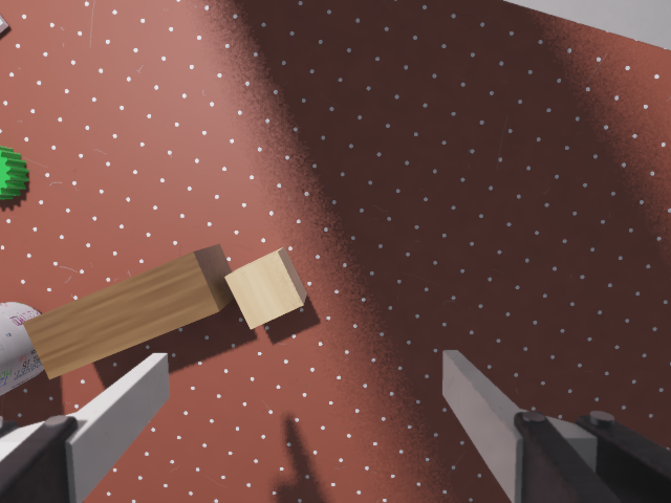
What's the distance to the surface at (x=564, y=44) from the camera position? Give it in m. 0.265
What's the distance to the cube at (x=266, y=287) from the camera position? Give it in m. 0.245
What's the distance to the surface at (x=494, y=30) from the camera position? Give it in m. 0.264
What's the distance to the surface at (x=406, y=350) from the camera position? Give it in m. 0.283
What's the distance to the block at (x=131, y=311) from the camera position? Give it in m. 0.226
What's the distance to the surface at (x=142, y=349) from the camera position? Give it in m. 0.282
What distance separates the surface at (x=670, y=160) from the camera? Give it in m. 0.272
